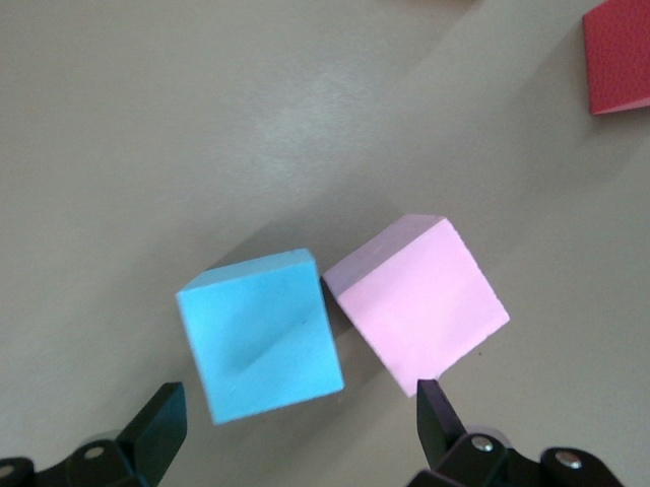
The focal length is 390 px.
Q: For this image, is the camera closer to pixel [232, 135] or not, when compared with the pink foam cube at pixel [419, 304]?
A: no
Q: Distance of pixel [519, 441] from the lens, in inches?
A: approx. 9.9 in
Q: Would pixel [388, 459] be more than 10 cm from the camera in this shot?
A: yes
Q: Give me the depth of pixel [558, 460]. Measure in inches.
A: approx. 3.8 in
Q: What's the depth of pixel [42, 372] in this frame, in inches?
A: approx. 8.2 in
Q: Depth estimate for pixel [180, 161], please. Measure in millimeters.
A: approx. 208 mm
